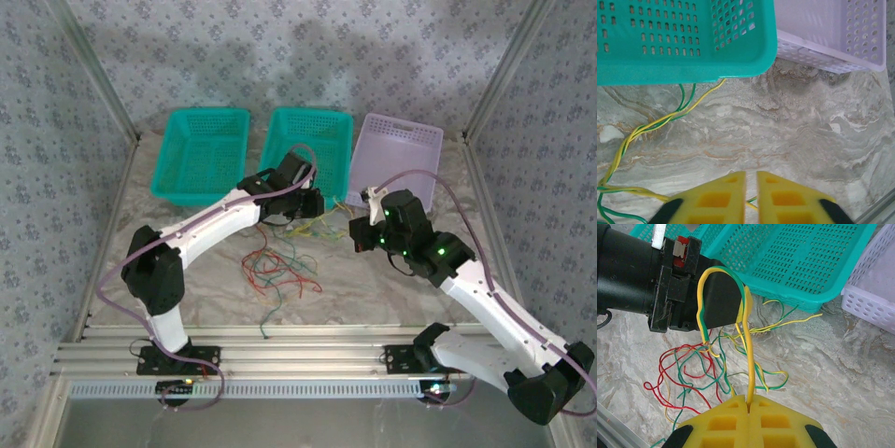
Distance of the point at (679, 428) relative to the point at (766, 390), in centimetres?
27.1 cm
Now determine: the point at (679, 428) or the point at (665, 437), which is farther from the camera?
the point at (665, 437)
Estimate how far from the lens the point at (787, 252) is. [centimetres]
42.9 cm
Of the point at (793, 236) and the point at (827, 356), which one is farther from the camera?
the point at (793, 236)
